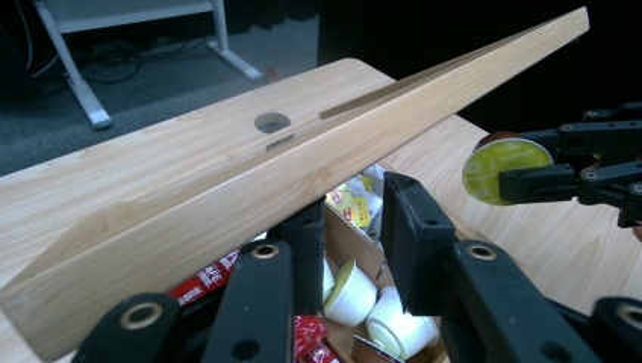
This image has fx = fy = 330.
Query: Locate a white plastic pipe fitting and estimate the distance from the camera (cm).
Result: Not in frame
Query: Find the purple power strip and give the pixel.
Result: No purple power strip visible
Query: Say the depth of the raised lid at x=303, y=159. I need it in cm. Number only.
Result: 8
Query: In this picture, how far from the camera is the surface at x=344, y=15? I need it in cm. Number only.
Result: 135
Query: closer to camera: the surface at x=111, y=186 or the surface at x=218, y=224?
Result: surface at x=218, y=224
